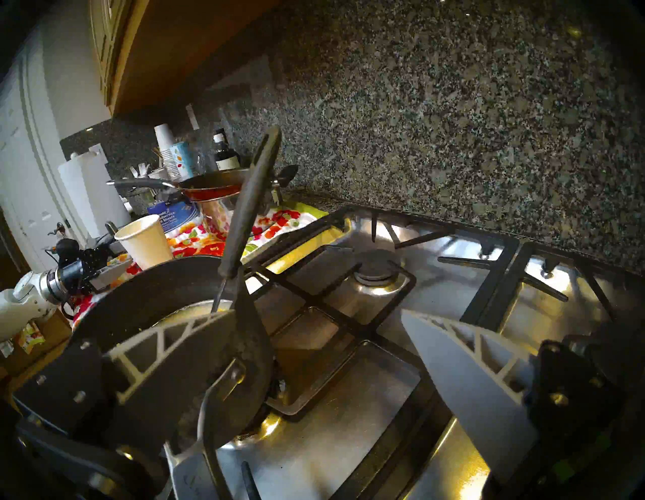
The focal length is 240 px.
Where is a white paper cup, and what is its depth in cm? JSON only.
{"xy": [142, 237], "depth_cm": 37.2}
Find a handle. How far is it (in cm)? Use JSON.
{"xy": [256, 183], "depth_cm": 18.1}
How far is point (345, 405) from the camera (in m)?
0.198
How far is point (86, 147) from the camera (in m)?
1.059
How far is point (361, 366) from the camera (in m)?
0.223
